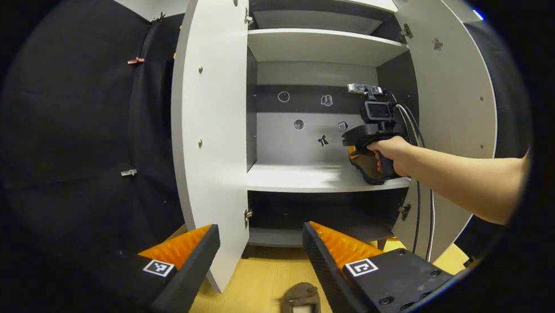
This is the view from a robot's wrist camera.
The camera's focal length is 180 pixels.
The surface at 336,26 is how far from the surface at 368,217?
Close to 83.5 centimeters.
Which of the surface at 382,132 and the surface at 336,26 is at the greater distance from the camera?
The farther one is the surface at 336,26.
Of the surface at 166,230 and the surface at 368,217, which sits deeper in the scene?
The surface at 166,230 is further.
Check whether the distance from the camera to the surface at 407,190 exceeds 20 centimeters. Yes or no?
yes
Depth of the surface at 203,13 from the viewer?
Estimated at 14.3 centimeters.
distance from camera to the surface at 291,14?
44.2 centimeters, roughly.
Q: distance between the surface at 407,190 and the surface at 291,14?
My estimate is 75.3 centimeters.
